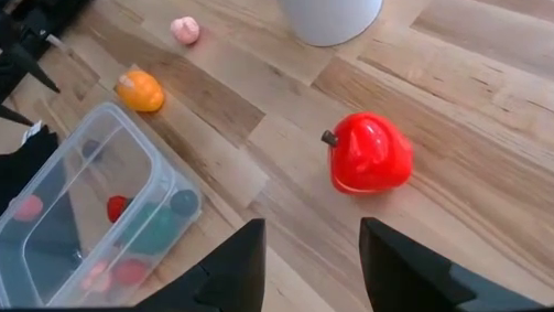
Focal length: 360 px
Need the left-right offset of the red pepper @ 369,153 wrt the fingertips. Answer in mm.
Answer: 46 right
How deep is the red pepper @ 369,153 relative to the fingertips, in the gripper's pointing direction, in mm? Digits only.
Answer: 128
